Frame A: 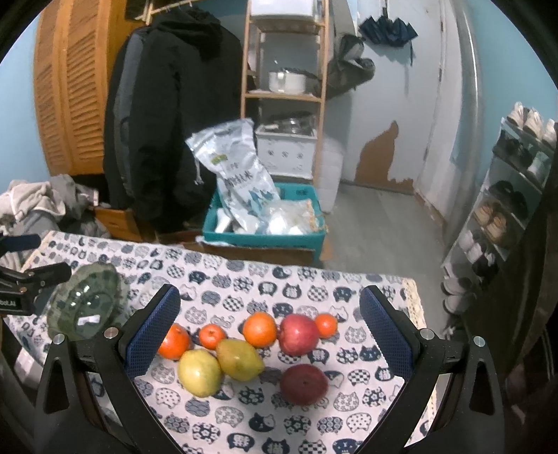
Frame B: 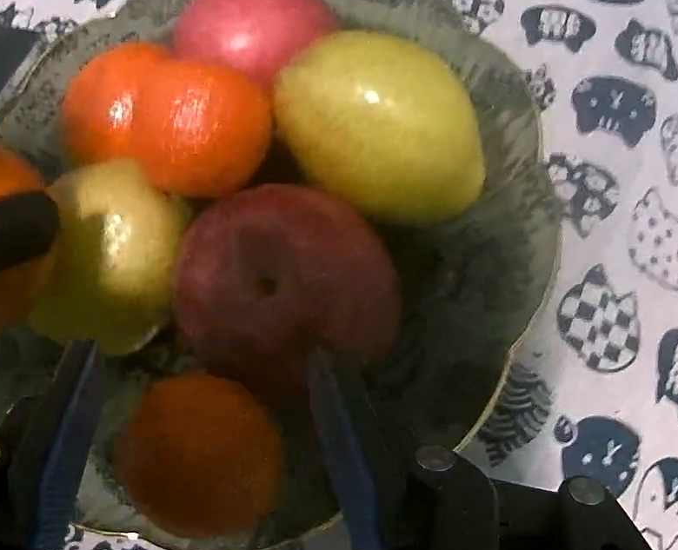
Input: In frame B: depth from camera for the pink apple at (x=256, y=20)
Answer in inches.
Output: I'd say 7.1 inches.
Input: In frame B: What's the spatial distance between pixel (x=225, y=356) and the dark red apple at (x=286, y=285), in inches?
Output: That's roughly 1.1 inches.
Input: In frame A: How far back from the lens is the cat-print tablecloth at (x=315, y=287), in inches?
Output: Roughly 17.1 inches from the viewpoint.
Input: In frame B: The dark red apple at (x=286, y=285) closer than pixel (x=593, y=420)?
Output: Yep
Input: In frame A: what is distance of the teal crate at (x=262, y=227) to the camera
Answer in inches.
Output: 25.6 inches from the camera.
